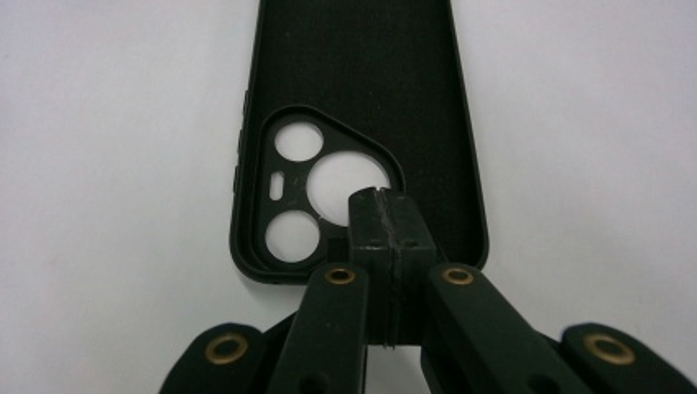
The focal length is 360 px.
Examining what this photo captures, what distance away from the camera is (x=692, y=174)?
0.551ft

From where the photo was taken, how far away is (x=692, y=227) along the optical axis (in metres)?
0.158

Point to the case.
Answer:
(362, 99)
